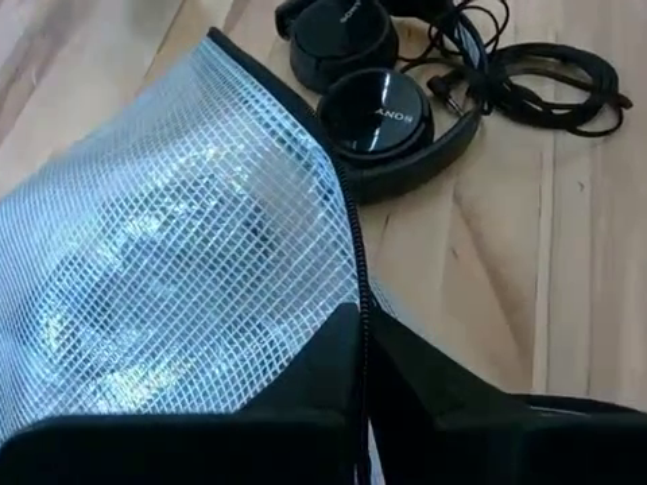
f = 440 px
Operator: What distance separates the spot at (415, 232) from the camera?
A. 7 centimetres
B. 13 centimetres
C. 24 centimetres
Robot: C
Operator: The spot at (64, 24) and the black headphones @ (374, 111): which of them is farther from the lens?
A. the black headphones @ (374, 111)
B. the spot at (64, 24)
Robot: B
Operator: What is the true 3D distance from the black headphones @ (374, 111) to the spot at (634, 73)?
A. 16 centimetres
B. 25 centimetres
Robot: A
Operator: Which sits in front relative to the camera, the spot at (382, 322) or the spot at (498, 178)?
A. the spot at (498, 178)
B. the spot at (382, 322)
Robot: B
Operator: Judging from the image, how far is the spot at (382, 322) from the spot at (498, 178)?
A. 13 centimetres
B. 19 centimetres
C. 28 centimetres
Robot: B
